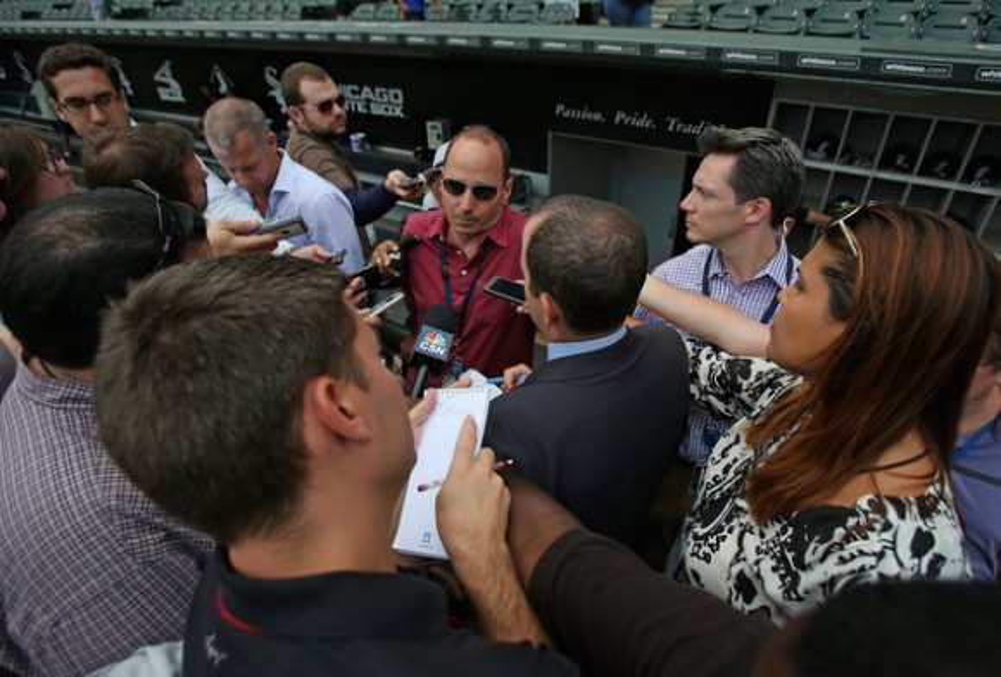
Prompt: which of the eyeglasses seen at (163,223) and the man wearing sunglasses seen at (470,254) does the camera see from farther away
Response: man wearing sunglasses

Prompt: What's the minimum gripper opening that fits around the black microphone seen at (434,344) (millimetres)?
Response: 67

